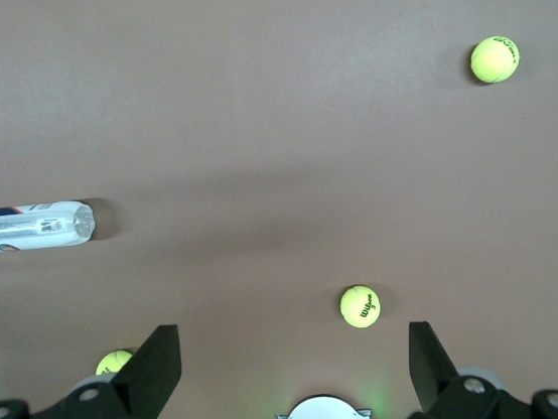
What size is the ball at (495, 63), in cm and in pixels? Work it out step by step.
Physical span ≈ 6.4 cm
Endpoints: (495, 36), (495, 82)
Apparent span = 82 − 36 = 46 px
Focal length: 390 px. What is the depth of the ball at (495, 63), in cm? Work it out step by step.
Distance = focal length × physical span ÷ apparent span = 390 × 6.4 ÷ 46 = 54.3 cm
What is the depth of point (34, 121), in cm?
65.1
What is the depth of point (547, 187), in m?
0.655
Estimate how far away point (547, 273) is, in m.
0.687
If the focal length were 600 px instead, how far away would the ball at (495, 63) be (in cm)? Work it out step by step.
Distance = focal length × physical span ÷ apparent span = 600 × 6.4 ÷ 46 = 83.5 cm
